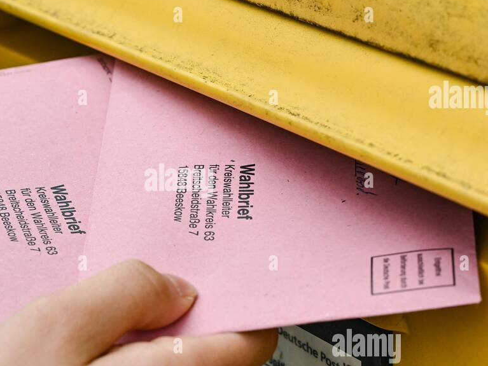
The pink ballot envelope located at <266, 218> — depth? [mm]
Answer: 560 mm
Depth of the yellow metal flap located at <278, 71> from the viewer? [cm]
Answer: 56.5 cm
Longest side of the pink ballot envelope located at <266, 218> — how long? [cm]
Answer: 16.0 cm
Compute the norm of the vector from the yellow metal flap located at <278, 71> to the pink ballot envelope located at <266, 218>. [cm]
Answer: 6.0 cm
